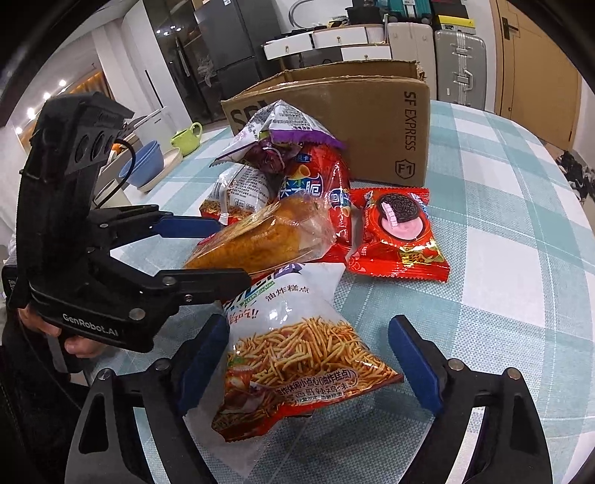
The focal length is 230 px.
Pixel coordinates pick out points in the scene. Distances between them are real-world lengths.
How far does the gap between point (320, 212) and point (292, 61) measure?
2185 millimetres

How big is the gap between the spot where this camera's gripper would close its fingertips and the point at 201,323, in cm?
8.3

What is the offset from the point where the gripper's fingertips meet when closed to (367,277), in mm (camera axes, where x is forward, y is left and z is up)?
(13, -37, 24)

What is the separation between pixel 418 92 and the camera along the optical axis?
0.113 metres

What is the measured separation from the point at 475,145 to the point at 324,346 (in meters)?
0.317

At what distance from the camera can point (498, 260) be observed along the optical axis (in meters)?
0.124

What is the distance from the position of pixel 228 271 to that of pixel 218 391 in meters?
0.075

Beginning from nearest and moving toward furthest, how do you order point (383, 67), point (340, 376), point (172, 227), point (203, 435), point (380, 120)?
point (340, 376) < point (203, 435) < point (380, 120) < point (172, 227) < point (383, 67)

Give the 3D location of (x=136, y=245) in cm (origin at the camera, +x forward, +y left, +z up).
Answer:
(24.5, 23.3, 1.7)

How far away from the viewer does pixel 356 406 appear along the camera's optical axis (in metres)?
0.097

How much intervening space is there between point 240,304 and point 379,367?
64 mm

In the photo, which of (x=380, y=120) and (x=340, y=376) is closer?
(x=340, y=376)

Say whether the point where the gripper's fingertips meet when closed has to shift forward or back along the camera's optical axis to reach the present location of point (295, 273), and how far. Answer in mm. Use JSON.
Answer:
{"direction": "back", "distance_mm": 29}

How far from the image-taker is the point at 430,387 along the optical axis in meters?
0.062

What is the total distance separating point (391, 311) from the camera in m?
0.125

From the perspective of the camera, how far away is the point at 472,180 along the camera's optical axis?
7.00 inches

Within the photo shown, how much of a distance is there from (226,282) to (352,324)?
74mm

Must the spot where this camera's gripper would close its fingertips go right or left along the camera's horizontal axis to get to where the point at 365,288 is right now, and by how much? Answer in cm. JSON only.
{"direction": "right", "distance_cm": 3.4}

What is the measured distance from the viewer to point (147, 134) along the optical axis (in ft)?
2.044

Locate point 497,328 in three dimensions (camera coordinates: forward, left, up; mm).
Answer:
(98, -115, -43)

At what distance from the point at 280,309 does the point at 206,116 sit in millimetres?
2990

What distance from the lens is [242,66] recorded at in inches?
55.77

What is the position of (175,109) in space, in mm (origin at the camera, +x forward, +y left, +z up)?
(2118, 1718, 1912)

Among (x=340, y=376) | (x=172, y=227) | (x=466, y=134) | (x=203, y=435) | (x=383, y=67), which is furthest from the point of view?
(x=466, y=134)

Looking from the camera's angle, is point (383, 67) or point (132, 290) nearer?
point (132, 290)

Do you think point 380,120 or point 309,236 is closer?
point 309,236

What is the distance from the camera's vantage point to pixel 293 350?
2.92 inches
